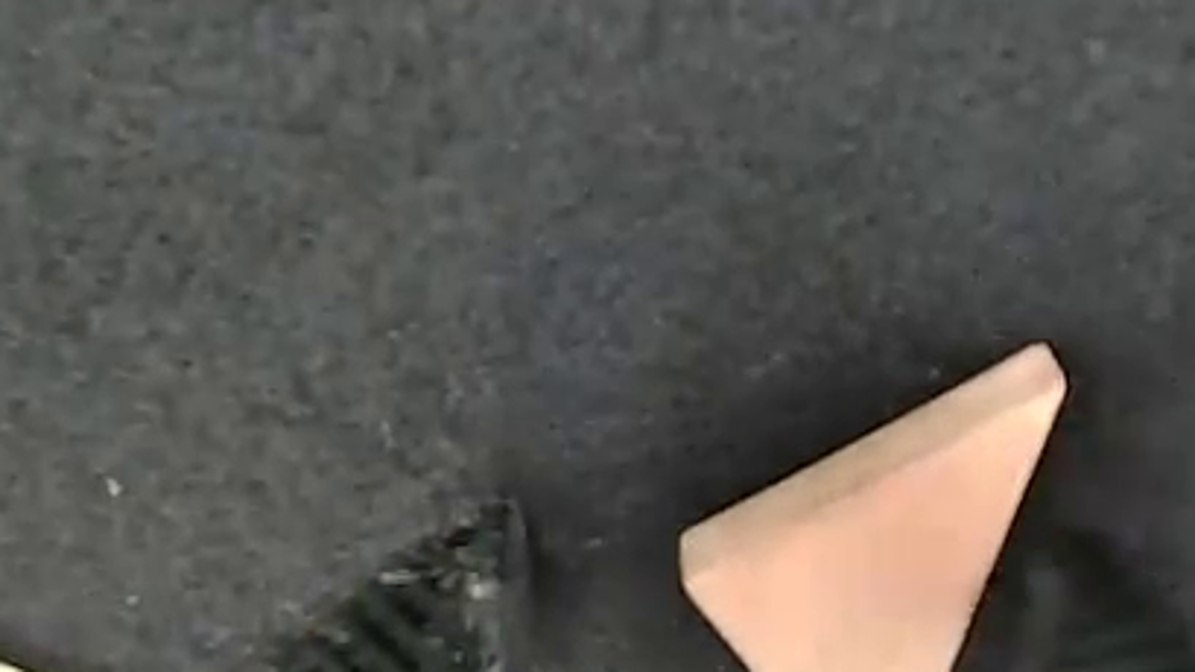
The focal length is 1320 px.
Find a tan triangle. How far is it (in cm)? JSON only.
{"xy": [880, 565], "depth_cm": 10.9}
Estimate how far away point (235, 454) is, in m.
0.12
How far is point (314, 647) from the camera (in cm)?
10.5
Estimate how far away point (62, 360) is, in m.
0.12
